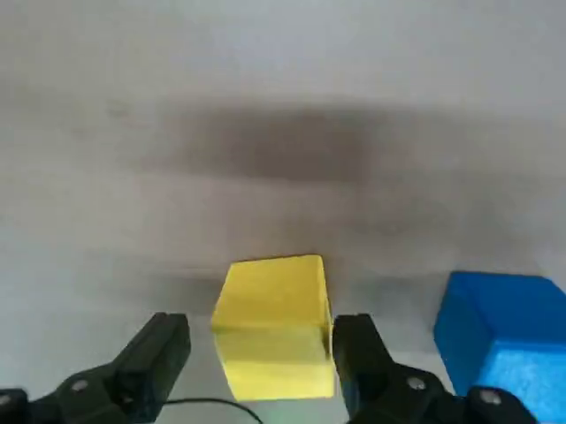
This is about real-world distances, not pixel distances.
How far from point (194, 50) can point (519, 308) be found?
181 mm

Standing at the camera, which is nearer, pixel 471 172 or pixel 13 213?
pixel 471 172

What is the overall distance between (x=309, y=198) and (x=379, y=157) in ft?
0.122

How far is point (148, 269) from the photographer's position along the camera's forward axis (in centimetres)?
19.1

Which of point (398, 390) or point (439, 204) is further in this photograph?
point (439, 204)

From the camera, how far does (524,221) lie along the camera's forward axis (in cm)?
16.4

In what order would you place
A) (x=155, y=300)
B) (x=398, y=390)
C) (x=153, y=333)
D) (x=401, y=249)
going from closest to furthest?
(x=398, y=390)
(x=153, y=333)
(x=401, y=249)
(x=155, y=300)

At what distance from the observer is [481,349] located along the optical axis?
14.4 cm

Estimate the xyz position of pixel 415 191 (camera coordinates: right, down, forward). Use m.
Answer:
(0.061, -0.011, 0.160)

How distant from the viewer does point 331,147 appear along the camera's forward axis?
15.4 centimetres

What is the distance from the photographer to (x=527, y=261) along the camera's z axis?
6.85 inches

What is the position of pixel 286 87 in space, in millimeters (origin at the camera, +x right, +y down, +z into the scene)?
(0, -54, 143)

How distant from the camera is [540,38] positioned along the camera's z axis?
0.130m

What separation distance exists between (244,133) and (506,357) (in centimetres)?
14.4

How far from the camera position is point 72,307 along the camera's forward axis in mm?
208

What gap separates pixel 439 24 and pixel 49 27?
6.11 inches

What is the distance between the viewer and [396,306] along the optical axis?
0.192 m

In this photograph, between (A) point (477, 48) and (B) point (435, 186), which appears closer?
(A) point (477, 48)

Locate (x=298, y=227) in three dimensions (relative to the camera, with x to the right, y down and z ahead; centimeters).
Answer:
(0.6, 0.6, 17.3)

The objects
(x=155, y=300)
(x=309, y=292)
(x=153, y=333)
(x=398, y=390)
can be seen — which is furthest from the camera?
(x=155, y=300)

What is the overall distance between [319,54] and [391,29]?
2.9 centimetres

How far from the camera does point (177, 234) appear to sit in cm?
17.9

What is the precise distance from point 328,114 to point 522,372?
13.5cm
